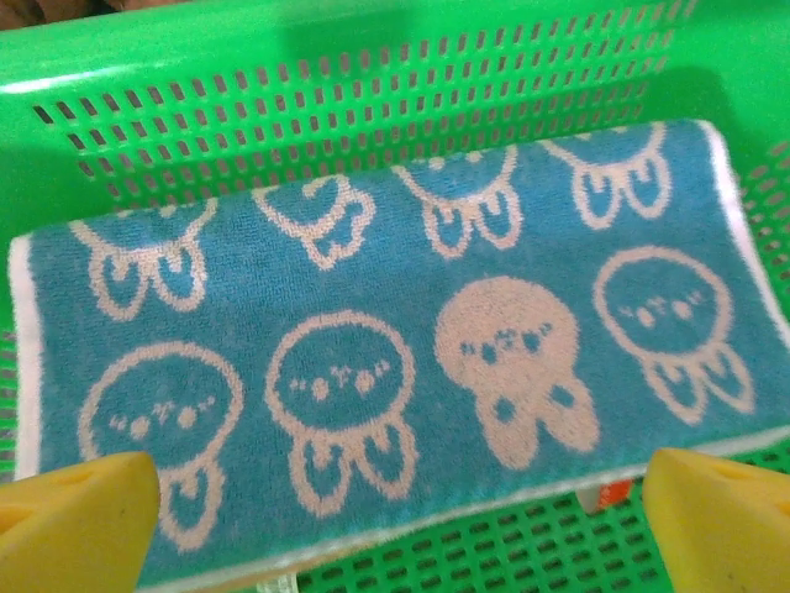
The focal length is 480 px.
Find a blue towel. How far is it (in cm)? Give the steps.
Position in the image: (365, 357)
Edge pixels: (361, 173), (426, 523)
Size in the image = sqrt((426 - 361)**2 + (523 - 173)**2) = 356 px
True size ~ 12.3 cm
Distance = focal length * true size / size in the image = 480 * 12.3 / 356 = 16.6 cm
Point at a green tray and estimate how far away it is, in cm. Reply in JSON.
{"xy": [201, 99], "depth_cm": 16.5}
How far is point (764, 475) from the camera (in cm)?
7.8
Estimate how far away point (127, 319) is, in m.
0.16
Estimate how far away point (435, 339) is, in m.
0.17
